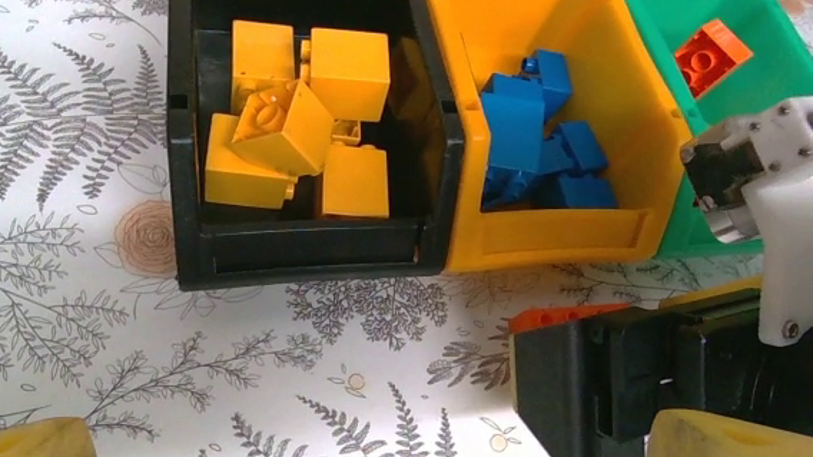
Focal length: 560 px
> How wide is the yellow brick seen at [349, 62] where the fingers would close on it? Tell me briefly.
I'd say 1.5in.
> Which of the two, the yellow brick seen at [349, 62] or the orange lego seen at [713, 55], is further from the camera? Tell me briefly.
The orange lego is deeper.
